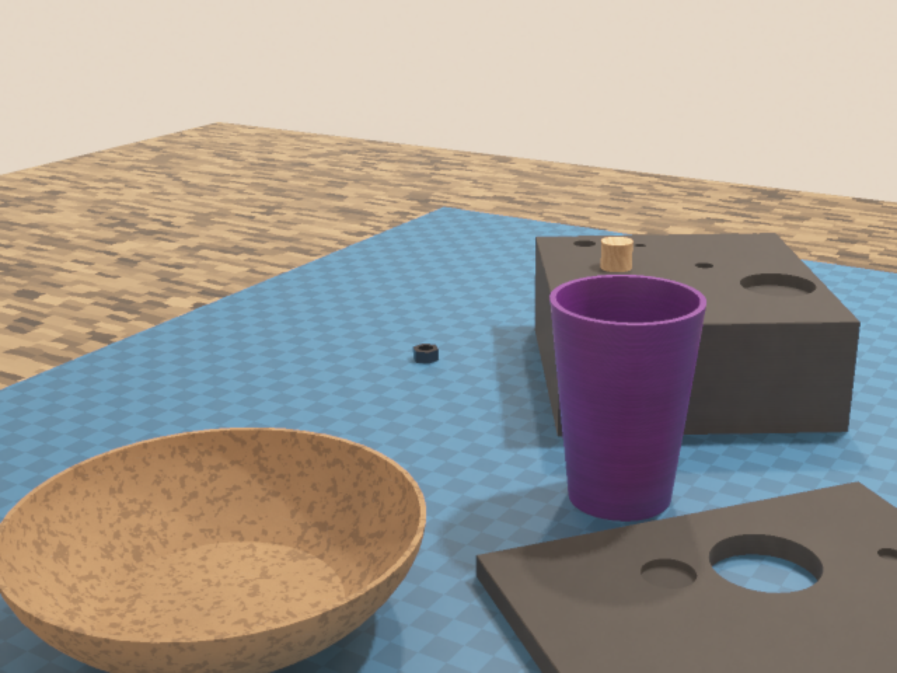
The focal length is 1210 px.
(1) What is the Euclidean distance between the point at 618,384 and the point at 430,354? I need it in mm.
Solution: 256
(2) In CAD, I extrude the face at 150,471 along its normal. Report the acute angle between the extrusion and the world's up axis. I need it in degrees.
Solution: 61
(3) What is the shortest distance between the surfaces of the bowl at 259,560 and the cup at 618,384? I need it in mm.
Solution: 93
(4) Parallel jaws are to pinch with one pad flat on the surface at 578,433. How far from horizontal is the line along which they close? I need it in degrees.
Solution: 6
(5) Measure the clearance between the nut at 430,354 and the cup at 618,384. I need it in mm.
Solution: 188
